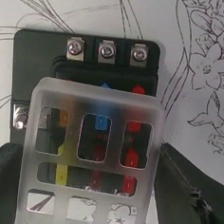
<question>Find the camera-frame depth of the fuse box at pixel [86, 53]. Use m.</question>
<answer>0.180</answer>
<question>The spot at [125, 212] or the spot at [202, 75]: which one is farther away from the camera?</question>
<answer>spot at [202, 75]</answer>
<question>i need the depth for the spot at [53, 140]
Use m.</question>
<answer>0.149</answer>
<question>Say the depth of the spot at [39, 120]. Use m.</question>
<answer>0.148</answer>
